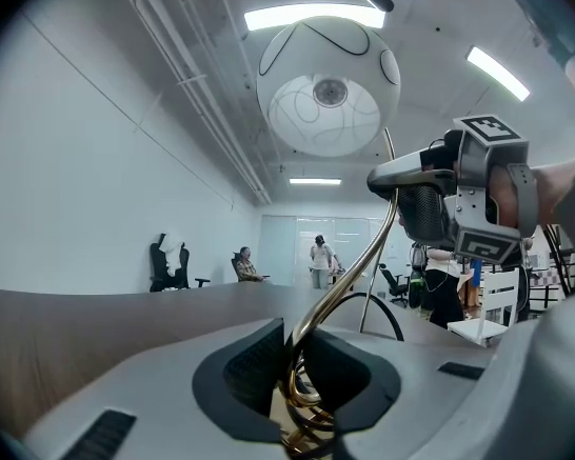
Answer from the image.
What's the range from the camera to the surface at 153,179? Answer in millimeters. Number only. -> 1528
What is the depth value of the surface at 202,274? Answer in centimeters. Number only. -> 249.0
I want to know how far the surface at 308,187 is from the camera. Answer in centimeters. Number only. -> 478.4
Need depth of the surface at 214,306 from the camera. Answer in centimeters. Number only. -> 40.4
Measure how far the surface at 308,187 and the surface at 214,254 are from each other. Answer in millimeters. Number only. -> 3300
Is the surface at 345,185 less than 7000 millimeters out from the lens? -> Yes.
